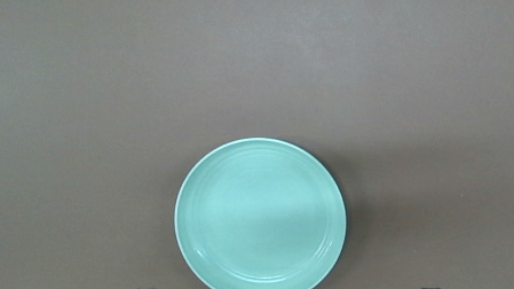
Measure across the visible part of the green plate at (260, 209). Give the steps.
Actual size ≈ 19.6 cm
Edges: (175, 220), (345, 220)
Size in the image = 345 - 175 = 170 px
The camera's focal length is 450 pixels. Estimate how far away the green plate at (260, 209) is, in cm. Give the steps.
Distance from the camera = focal length × actual size / size in the image = 450 × 19.6 / 170 = 51.9 cm
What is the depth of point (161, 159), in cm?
53.1
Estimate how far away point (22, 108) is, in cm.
52.7
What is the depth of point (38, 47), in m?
0.520
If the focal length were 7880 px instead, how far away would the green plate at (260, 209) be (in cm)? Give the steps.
Distance from the camera = focal length × actual size / size in the image = 7880 × 19.6 / 170 = 908.5 cm
